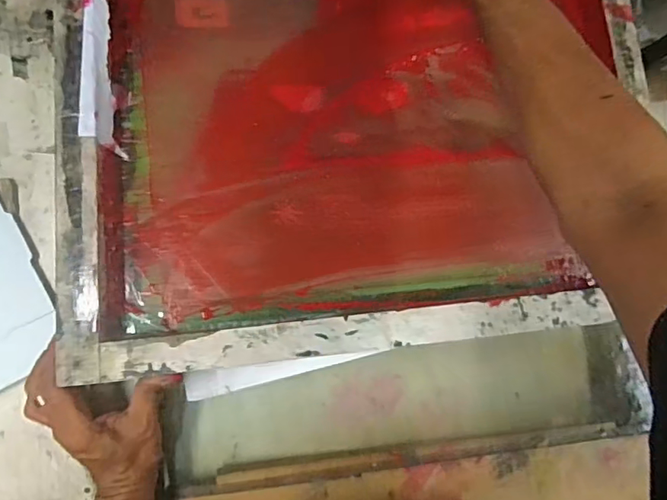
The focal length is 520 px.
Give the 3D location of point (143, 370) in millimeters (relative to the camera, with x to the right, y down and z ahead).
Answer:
(-148, 94, 402)

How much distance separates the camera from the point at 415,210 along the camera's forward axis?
1.625ft

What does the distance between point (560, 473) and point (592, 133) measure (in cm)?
37.3

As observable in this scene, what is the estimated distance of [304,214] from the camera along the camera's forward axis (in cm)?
48.5

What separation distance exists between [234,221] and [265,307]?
0.277 ft

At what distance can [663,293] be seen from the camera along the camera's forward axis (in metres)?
0.264

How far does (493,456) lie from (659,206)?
1.115 feet

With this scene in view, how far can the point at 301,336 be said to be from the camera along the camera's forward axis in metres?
0.426

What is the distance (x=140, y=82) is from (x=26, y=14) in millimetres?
133

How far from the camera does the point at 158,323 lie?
0.443m

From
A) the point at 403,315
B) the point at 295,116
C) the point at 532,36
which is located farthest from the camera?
the point at 295,116

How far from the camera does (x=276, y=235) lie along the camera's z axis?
1.567 ft

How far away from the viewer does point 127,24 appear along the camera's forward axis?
1.551 feet

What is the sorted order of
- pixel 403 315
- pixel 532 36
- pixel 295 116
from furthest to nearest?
pixel 295 116
pixel 403 315
pixel 532 36

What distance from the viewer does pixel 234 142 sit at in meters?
0.484

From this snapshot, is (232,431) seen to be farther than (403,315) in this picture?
Yes

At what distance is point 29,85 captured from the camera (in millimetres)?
479

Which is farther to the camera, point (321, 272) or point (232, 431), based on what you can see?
point (232, 431)

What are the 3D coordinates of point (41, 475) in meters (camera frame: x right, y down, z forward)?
(-0.262, 0.202, 0.465)

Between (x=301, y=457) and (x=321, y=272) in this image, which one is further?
(x=301, y=457)

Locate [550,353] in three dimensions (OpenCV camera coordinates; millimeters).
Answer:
(243, 115, 582)

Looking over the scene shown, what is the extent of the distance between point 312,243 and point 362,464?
0.229 m

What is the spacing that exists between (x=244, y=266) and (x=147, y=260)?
0.279 ft
